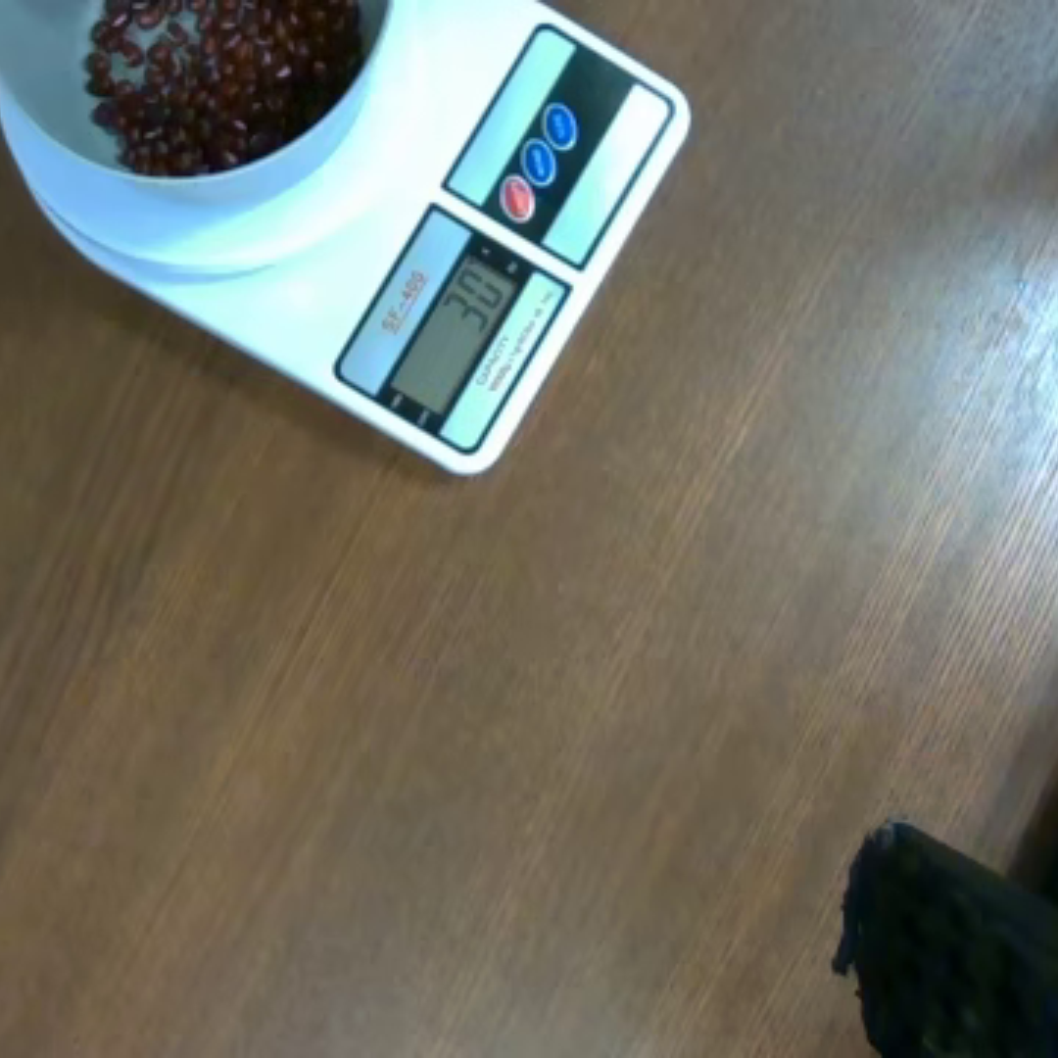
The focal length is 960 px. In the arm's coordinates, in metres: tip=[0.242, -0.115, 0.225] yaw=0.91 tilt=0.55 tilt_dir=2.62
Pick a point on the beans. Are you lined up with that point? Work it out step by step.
Beans: at (213, 72)
Spot straight below the gripper: (473, 691)
Gap right in the picture ≈ -0.080 m
Gap up in the picture ≈ 0.195 m
Picture right, in the arm's axes = (cos(yaw), sin(yaw)) = (cos(0.91), sin(0.91)) = (0.614, 0.790)
Picture up, in the arm's axes = (-sin(yaw), cos(yaw)) = (-0.790, 0.614)
Move = gap right × picture right + gap up × picture up = -0.080 × (0.614, 0.790) + 0.195 × (-0.790, 0.614) = (-0.203, 0.057) m
Goal = tip + move = (0.242, -0.115) + (-0.203, 0.057) = (0.039, -0.058) m
Length of the move = √((-0.203)² + 0.057²) = 0.211 m
Lined up (within 0.02 m)? 0.211 ≥ 0.02, so no
